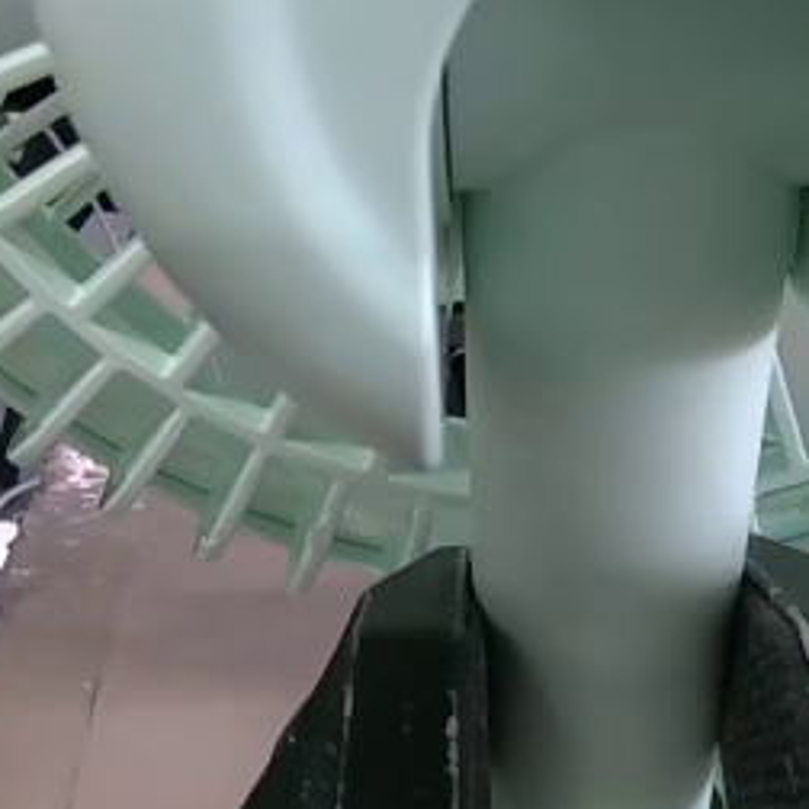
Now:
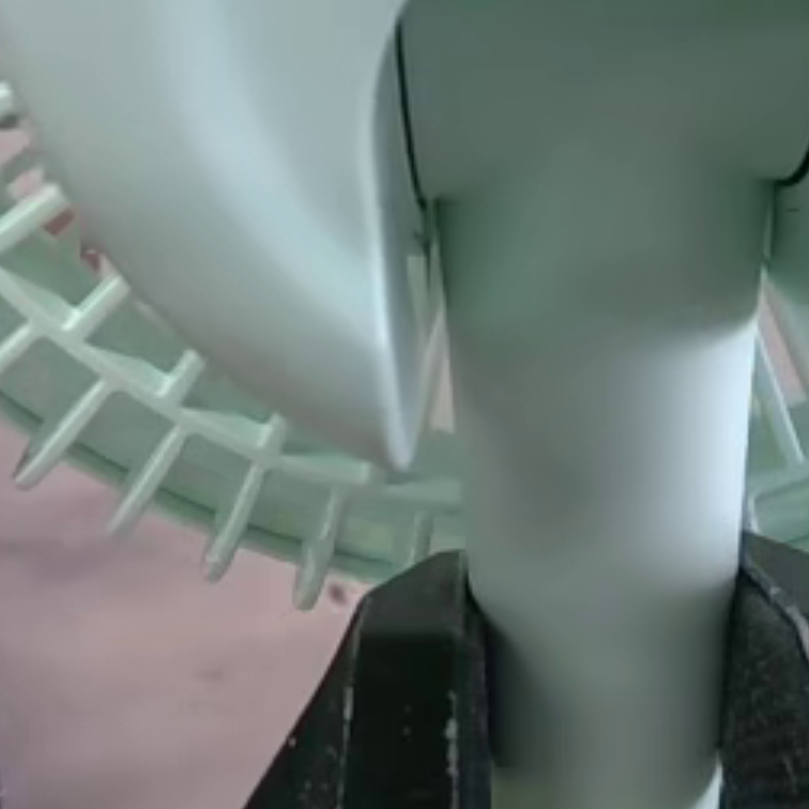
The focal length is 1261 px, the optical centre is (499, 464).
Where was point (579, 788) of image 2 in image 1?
moved
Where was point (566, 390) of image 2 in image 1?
moved
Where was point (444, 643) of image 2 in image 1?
on the gripper
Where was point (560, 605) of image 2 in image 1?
moved
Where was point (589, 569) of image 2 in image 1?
moved
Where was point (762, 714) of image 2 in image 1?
on the gripper
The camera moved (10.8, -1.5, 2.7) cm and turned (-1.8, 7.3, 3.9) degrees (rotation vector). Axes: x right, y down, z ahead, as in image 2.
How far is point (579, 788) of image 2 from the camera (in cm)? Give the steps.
Match in image 1: it moved, so can't triangulate
Depth by eye ~ 8.8 cm
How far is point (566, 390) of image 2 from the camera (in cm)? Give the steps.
Match in image 1: it moved, so can't triangulate
Depth by eye ~ 7.1 cm
